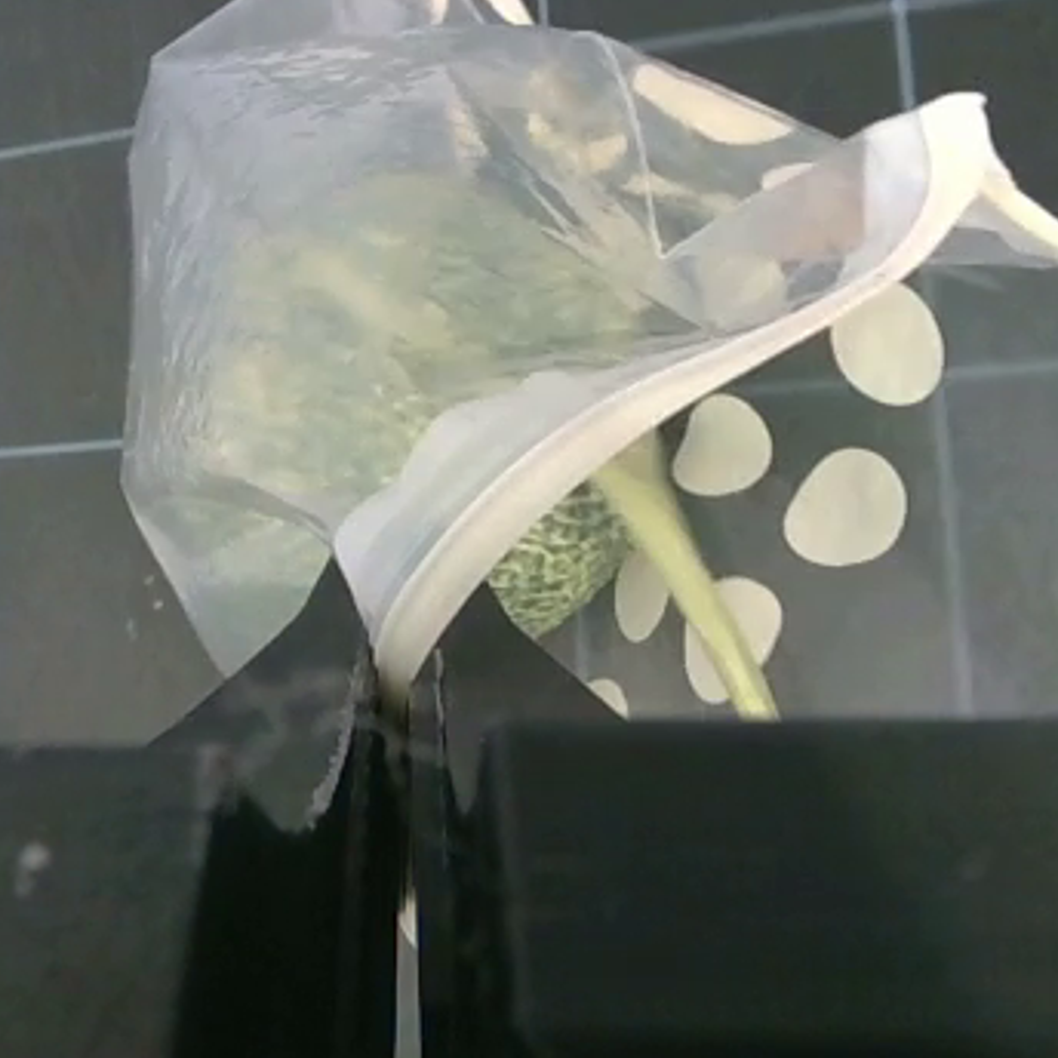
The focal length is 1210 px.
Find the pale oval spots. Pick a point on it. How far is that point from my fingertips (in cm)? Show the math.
Where the fingertips would meet: pixel (406, 557), depth ≈ 14.9 cm
Pale oval spots: pixel (847, 499), depth ≈ 34.2 cm
Forward = object depth − fingertip depth = 34.2 − 14.9 = 19.3 cm
Right of the fingertips ≈ 12.1 cm
Down from the fingertips ≈ 0.7 cm
Total distance = √(forward² + right² + down²) = √(19.3² + 12.1² + 0.7²) = 22.8 cm
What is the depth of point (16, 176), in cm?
43.1
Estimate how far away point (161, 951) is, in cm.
3.1
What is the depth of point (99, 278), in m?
0.417
